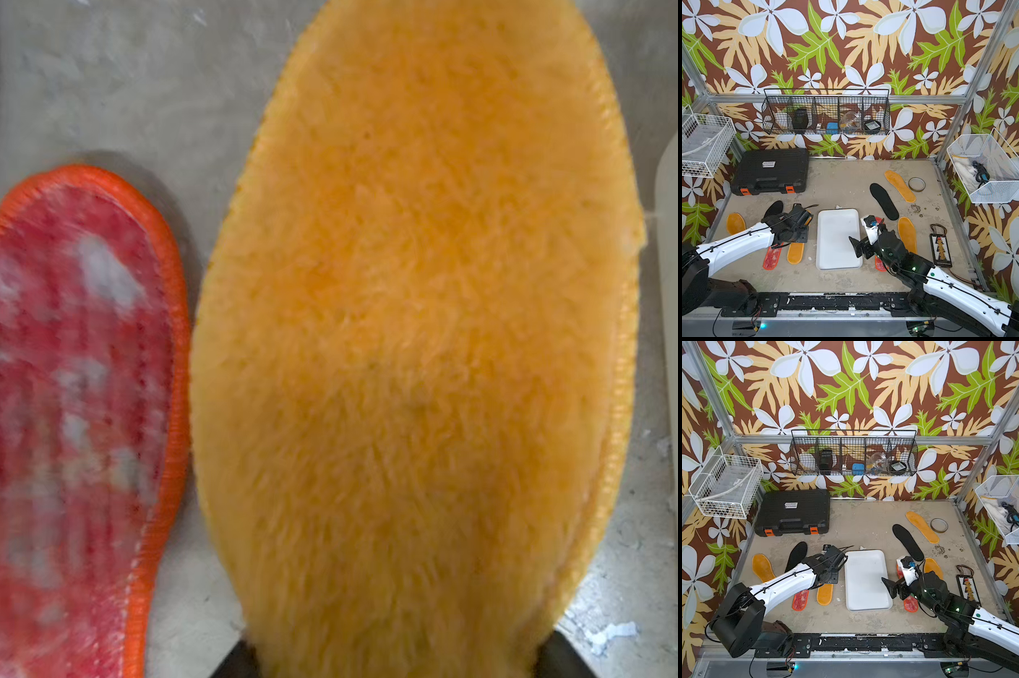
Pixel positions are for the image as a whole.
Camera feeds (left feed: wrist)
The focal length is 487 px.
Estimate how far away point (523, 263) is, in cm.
8.1
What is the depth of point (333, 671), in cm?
8.2
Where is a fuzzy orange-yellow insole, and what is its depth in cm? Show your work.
Location: (411, 298)
Opposite edges: (191, 379), (632, 413)
Size in the image = sqrt((632 - 191)^2 + (413 - 379)^2) = 442 px
Actual size ≈ 7.6 cm
Distance = focal length * actual size / size in the image = 487 * 7.6 / 442 = 8.4 cm
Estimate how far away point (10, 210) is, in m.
0.13
